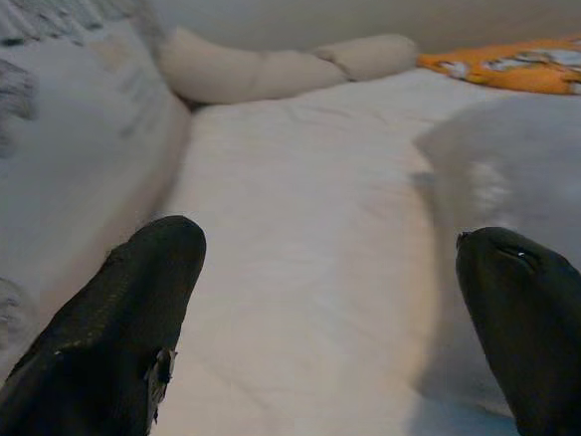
What's the camera depth reading for the sheet seen at 294,231, in cm? Roughly is fine.
51 centimeters
